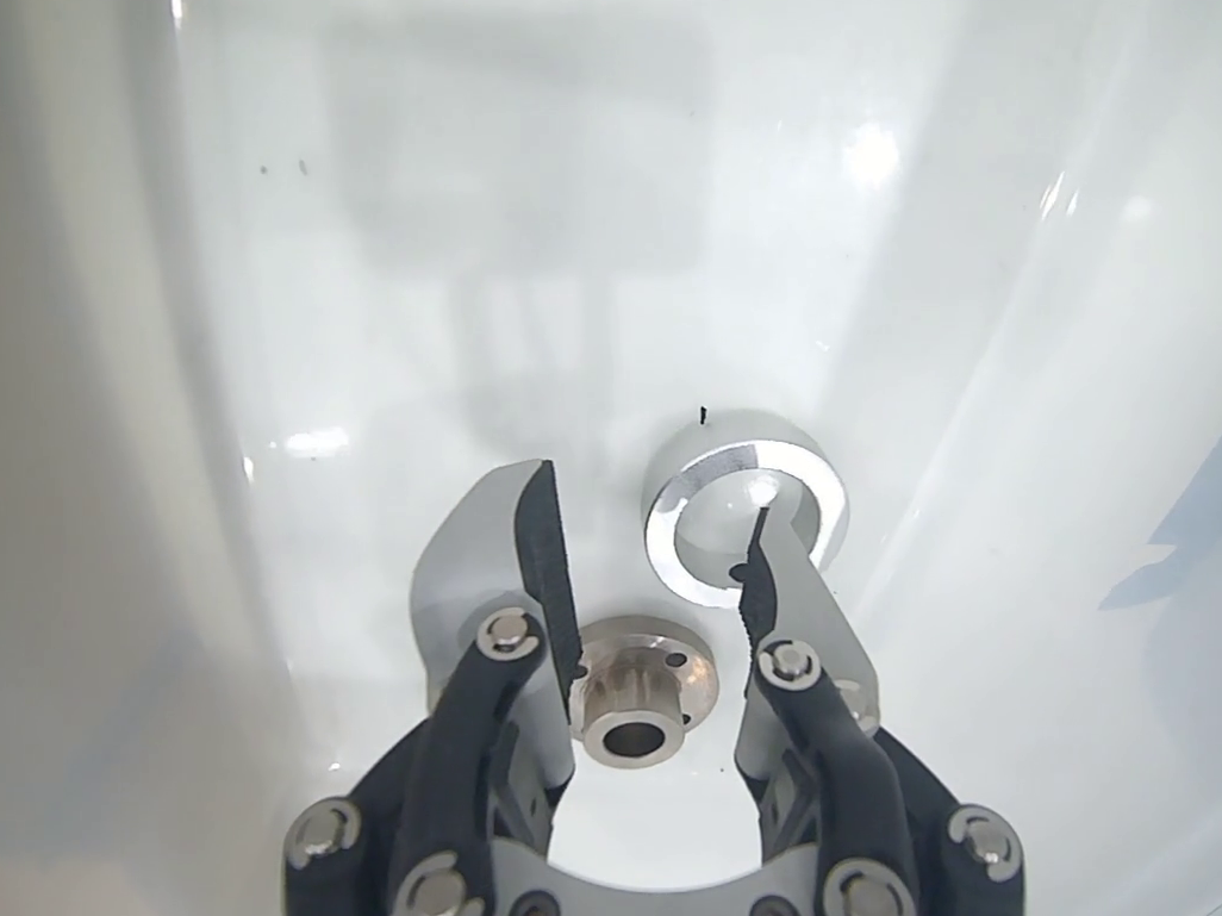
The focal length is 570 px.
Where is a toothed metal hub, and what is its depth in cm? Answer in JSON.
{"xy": [633, 708], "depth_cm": 15.9}
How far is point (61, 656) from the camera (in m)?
0.112
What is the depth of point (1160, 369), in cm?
14.2
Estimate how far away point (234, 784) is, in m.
0.158
